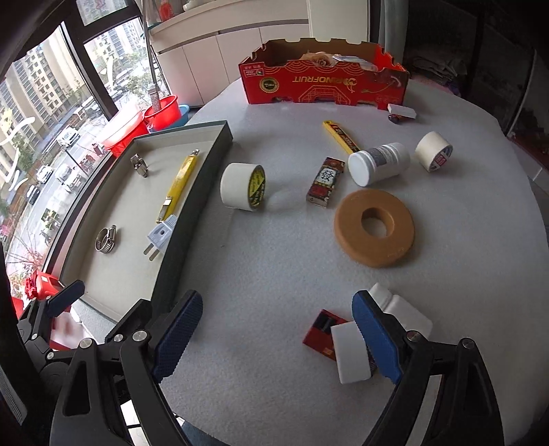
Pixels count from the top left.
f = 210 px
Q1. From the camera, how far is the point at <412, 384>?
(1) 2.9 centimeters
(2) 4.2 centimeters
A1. 2

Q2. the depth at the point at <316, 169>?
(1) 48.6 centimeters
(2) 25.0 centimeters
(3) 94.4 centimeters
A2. 2

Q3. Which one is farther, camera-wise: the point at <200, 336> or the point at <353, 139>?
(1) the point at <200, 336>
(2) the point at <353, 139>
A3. 2

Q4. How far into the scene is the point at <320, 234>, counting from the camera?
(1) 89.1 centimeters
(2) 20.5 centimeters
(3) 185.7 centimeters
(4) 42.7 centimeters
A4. 2

